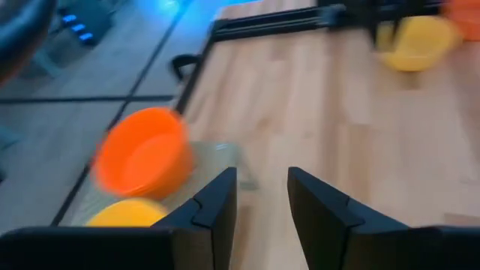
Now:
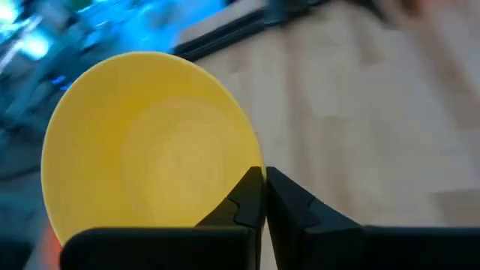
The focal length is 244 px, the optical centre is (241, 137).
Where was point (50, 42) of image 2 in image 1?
out of view
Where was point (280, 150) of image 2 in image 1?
[308, 143]
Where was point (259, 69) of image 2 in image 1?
[300, 65]
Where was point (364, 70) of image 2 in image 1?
[403, 93]
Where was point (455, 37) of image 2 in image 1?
out of view
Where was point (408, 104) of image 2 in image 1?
[437, 132]
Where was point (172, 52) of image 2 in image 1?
[212, 24]
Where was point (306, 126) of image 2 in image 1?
[338, 128]
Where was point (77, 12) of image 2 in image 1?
out of view
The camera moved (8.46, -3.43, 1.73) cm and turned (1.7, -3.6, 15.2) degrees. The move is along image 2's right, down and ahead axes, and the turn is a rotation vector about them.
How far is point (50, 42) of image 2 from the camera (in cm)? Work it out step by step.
In image 1: out of view, so can't triangulate
Depth by eye ≈ 327.1 cm
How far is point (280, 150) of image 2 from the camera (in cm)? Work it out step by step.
In image 1: (308, 143)
Lens distortion: small
Without the rotation = (308, 143) rotated by (-1.7, 3.6, -15.2) degrees = (325, 130)
Disparity in x = 325 - 280 = 45 px
Pixels from centre = 325 - 241 = 84 px
Depth = (focal length × move right - pixels from centre × move ahead) / disparity = (244 × 8.46 - 84 × 1.73) / 45 = (2064.24 - 145.32) / 45 = 1918.92 / 45 = 42.6 cm
